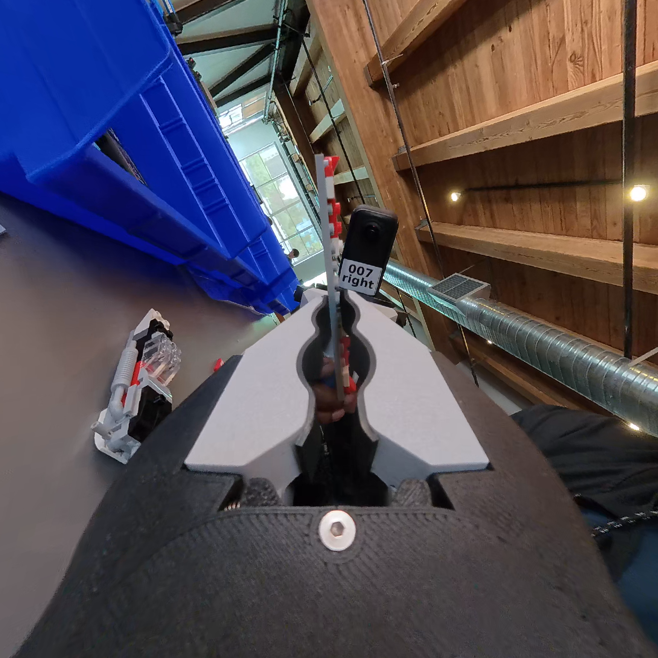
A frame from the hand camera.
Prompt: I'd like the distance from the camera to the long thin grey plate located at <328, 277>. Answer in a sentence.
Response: Its depth is about 0.13 meters.

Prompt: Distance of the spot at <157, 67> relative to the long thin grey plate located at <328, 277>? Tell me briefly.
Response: 0.11 meters

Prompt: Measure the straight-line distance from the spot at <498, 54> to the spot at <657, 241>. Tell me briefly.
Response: ~2.10 meters

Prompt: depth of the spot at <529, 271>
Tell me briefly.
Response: Somewhere near 3.65 meters.

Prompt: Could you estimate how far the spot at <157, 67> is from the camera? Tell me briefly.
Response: Around 0.12 meters.

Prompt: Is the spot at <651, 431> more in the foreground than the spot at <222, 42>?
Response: yes

